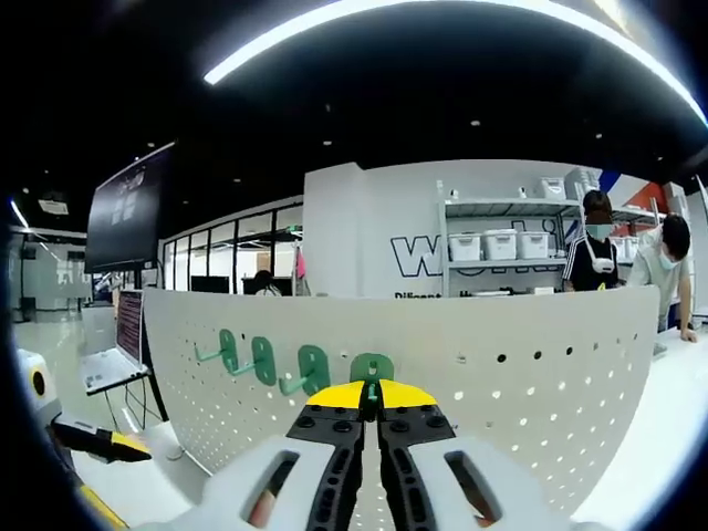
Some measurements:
the point at <366, 386> or the point at <221, 264> in front: point at <366, 386>
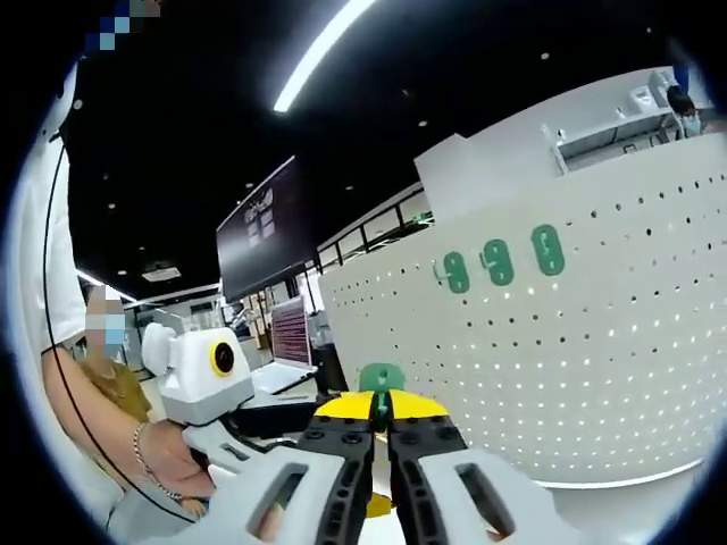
the point at <249, 330> or the point at <315, 118> in front: point at <315, 118>
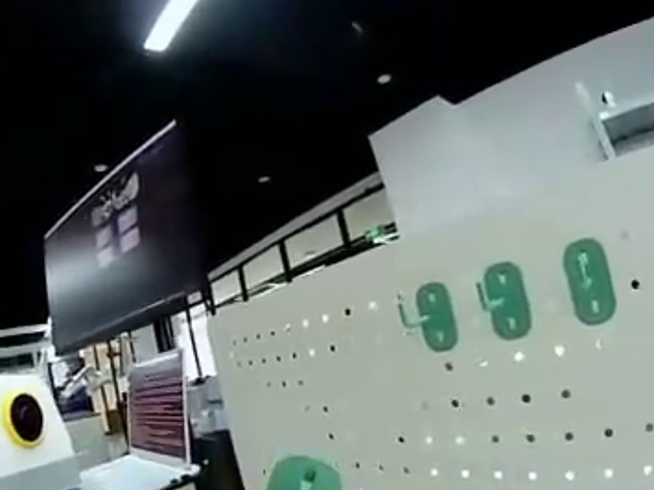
the point at <352, 483> or the point at <551, 247> in front: point at <551, 247>
